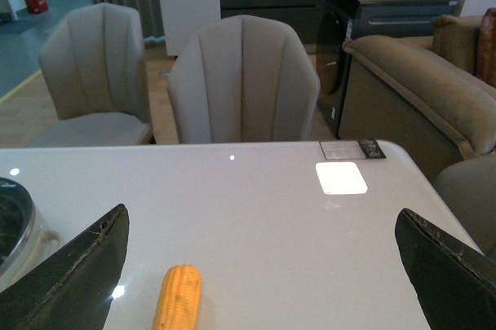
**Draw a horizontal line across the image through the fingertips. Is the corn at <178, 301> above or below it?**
Below

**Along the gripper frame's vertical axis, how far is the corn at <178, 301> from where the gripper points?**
Down: 281 millimetres

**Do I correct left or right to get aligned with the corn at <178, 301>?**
Left!

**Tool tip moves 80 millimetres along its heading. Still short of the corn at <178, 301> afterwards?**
yes

